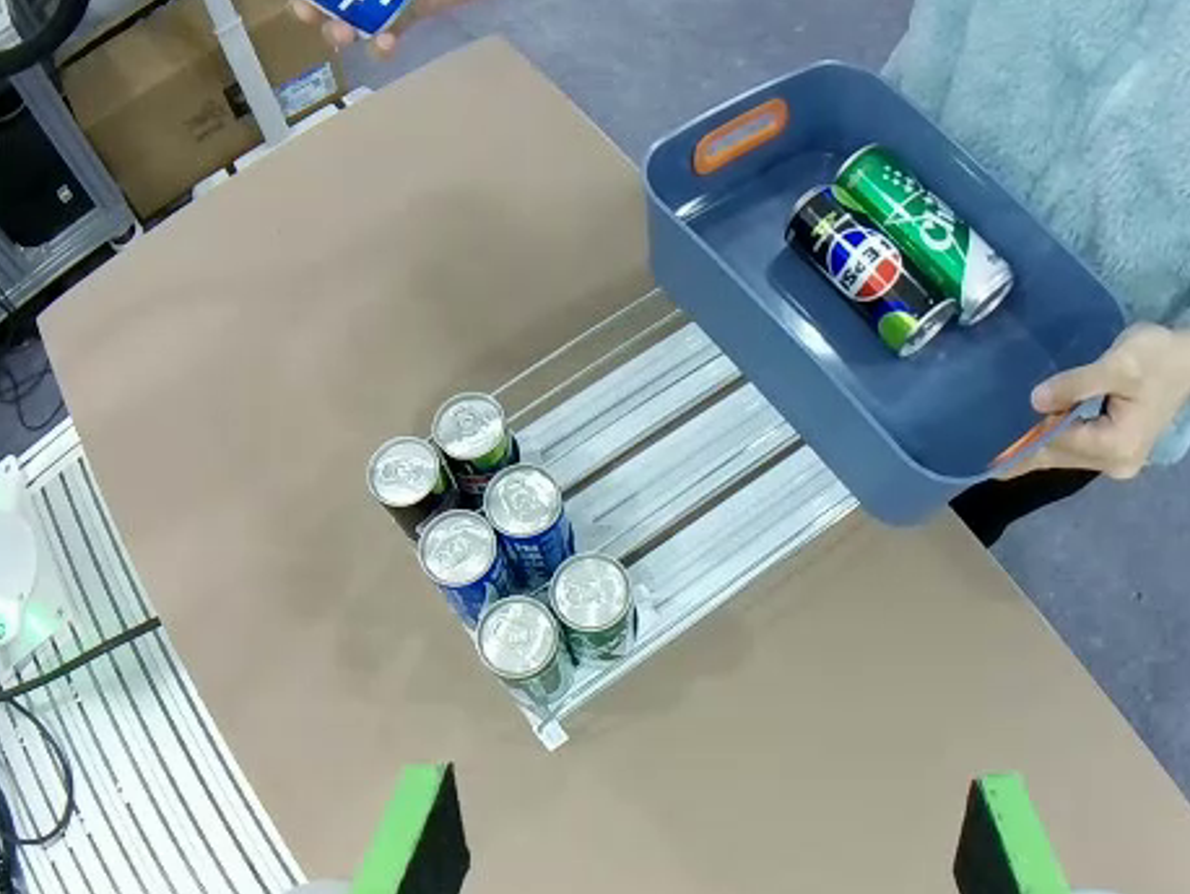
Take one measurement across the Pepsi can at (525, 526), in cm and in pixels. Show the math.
Physical size ≈ 4.4 cm
Edge pixels: (502, 538), (563, 509)
Apparent size = √((563 − 502)² + (538 − 509)²) = 68 px
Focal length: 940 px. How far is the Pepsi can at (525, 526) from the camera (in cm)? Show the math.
Distance from the camera = focal length × physical size / apparent size = 940 × 4.4 / 68 = 60.8 cm
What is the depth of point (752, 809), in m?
0.680
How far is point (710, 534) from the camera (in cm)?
74.4
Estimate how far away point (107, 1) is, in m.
1.614
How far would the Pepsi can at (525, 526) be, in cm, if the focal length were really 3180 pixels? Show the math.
Distance from the camera = focal length × physical size / apparent size = 3180 × 4.4 / 68 = 205.8 cm
